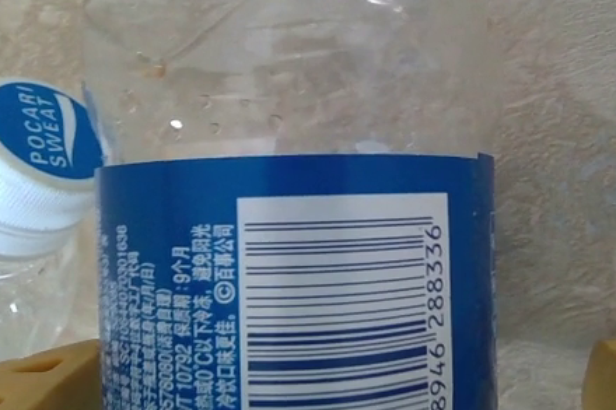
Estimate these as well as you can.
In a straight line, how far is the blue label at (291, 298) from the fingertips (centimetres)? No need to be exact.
5

